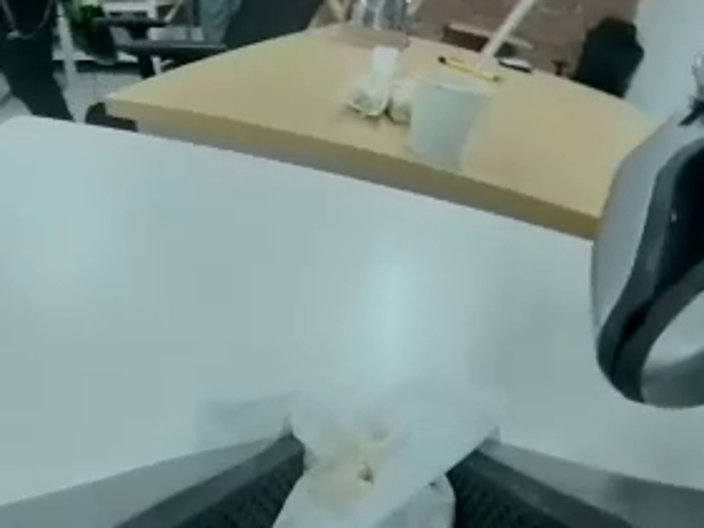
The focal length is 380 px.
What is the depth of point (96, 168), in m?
0.231
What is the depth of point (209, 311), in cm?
16.1
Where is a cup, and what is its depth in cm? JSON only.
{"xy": [444, 111], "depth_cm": 31.5}
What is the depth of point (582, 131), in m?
0.523
